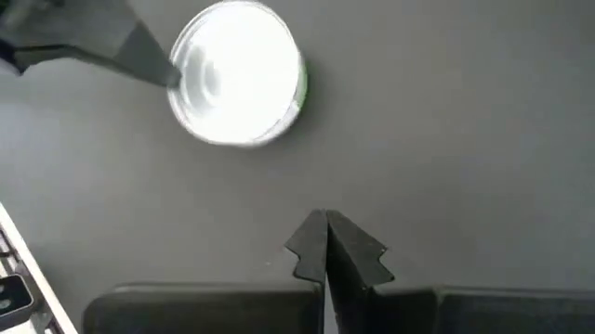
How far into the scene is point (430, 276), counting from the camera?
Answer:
6.7 inches
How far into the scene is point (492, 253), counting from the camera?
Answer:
6.2 inches
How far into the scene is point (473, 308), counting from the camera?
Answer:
1.3 inches
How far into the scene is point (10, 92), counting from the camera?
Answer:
13.5 inches
